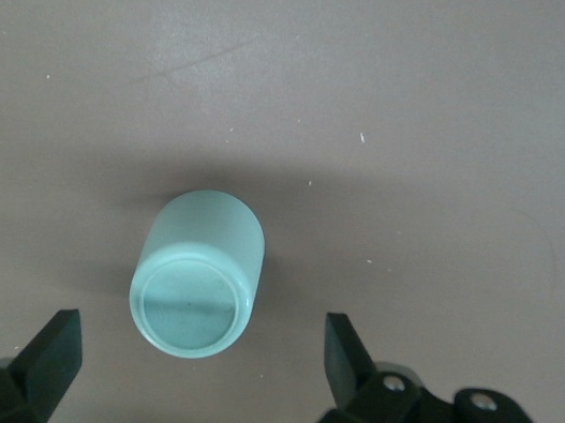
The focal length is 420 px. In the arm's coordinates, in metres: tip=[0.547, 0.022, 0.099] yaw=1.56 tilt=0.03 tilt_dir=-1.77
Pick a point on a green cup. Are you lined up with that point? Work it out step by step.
Green cup: at (199, 272)
Spot straight below the gripper: (210, 301)
Error right in the picture ≈ -0.004 m
Error up in the picture ≈ 0.013 m
Picture right, in the arm's axes = (cos(yaw), sin(yaw)) = (cos(1.56), sin(1.56)) = (0.011, 1.000)
Picture up, in the arm's axes = (-sin(yaw), cos(yaw)) = (-1.000, 0.011)
Move = error right × picture right + error up × picture up = -0.004 × (0.011, 1.000) + 0.013 × (-1.000, 0.011) = (-0.013, -0.004) m
New position = tip + move = (0.547, 0.022) + (-0.013, -0.004) = (0.534, 0.018) m
Length of the move = √((-0.013)² + (-0.004)²) = 0.014 m
Lined up (within 0.02 m)? 0.014 < 0.02, so yes
